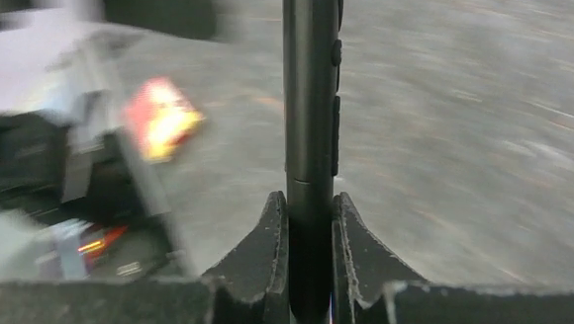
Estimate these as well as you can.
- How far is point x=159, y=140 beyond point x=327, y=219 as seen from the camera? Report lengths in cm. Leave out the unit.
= 35.7
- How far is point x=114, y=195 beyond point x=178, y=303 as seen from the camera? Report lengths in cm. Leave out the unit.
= 41.0
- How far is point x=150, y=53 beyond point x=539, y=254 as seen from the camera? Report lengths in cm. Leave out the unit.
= 29.8
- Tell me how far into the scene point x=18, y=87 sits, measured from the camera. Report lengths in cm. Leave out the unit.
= 66.5
